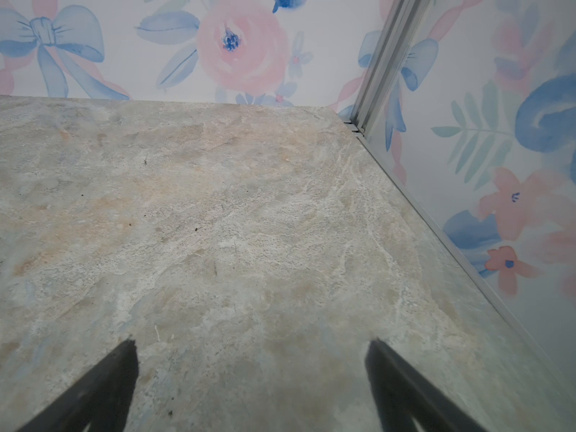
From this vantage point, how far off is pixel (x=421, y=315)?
Roughly 21.4 centimeters
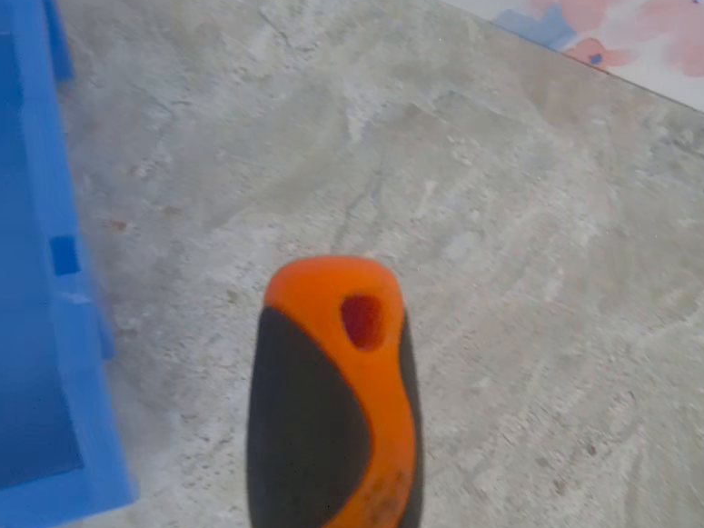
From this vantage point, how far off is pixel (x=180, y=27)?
Roughly 33.6 centimeters
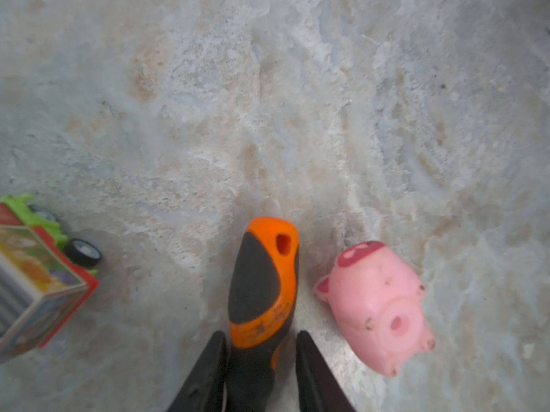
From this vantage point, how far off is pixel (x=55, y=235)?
Roughly 8.6 centimeters
